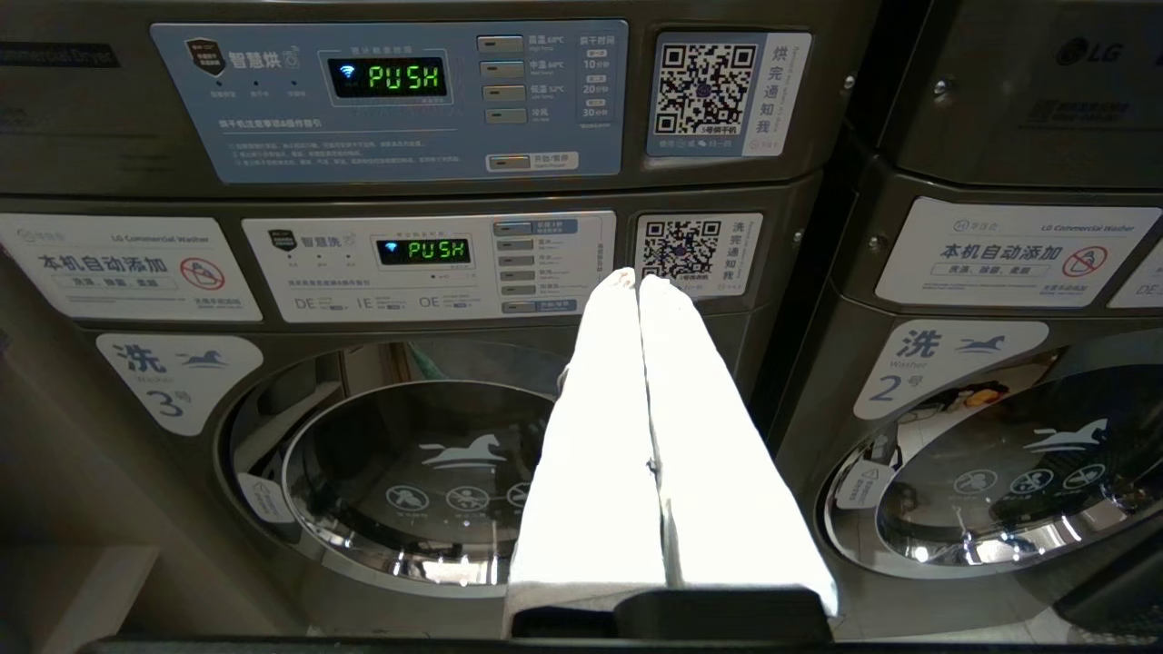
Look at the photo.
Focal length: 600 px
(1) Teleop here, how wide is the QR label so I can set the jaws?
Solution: Maybe 0.102 m.
